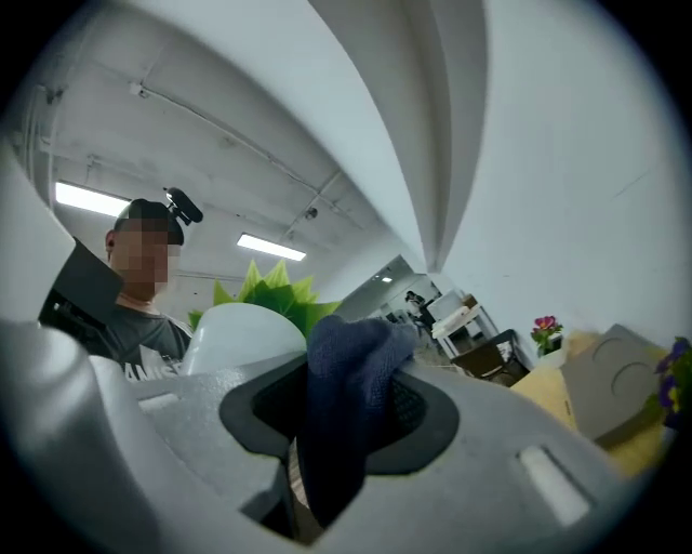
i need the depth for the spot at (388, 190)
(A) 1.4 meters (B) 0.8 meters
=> B
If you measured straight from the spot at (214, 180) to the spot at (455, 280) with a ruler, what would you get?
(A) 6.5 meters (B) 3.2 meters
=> B
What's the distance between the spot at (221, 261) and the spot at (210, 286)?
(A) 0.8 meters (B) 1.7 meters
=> A
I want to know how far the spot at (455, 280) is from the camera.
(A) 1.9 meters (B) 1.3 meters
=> A
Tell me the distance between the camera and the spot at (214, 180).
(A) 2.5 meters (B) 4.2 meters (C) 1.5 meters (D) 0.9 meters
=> C
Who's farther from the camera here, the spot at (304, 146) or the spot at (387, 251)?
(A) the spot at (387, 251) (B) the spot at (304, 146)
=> A
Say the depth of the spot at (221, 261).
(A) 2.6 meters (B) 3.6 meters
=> A
